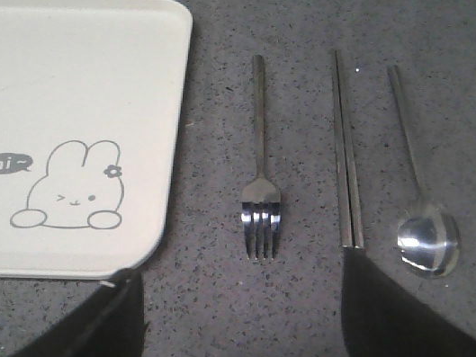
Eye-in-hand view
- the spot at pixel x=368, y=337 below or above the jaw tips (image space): below
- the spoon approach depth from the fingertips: 0.145 meters
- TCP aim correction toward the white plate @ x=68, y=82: left 0.136 meters / up 0.017 meters
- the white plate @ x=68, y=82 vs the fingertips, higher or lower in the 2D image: higher
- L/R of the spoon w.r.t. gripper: right
